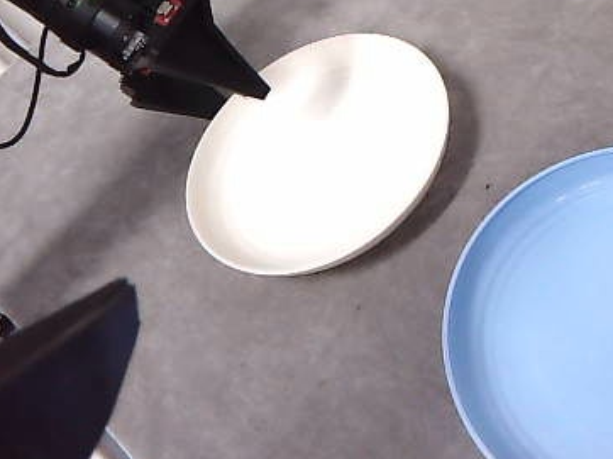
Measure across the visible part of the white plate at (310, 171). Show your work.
Actual size ~ 19.5 cm
Edges: (212, 253), (429, 59)
Apparent size = sqrt((429 - 212)**2 + (253 - 59)**2) = 291 px
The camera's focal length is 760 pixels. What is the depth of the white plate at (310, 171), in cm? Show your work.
Depth = focal length * actual size / apparent size = 760 * 19.5 / 291 = 50.9 cm
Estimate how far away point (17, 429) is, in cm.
9.2
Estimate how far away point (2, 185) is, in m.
0.662
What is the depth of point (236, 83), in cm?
52.1
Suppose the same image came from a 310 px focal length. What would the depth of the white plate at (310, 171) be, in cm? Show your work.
Depth = focal length * actual size / apparent size = 310 * 19.5 / 291 = 20.8 cm
